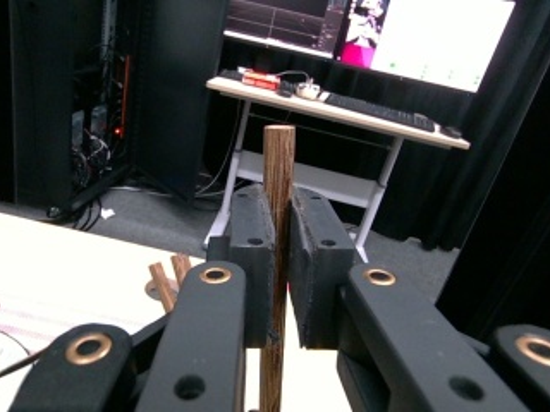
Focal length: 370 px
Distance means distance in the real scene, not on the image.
The estimated distance from the spot at [226, 127] to the spot at [518, 189] is 1.36 m.
The z-distance from the camera to the spot at [226, 127] is 2.02 m.
Relative to the camera, the spot at [36, 127] sits at a depth of 1.41 m.
The spot at [318, 98] and the spot at [525, 93] are 1.09 m apart.
The camera's distance to the spot at [525, 93] is greater than its distance to the spot at [518, 189] by 0.74 m.
Along the camera's viewing axis, the spot at [497, 45] is 1.53 m out.
The spot at [318, 98] has a depth from the camera of 1.53 m.
The picture puts the spot at [339, 36] at a depth of 1.64 m.
